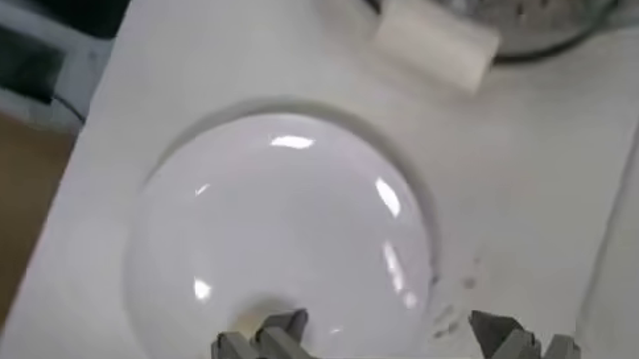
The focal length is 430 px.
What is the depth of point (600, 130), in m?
0.508
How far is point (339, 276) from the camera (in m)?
0.455
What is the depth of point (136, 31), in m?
0.425
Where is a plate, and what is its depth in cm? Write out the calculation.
Location: (285, 222)
Edges: (127, 276), (422, 217)
Size in pixels = √((422 - 127)² + (276 - 217)²) = 301 px
Actual size ≈ 30.3 cm
Distance from the camera = focal length · actual size / size in pixels = 430 · 30.3 / 301 = 43.3 cm
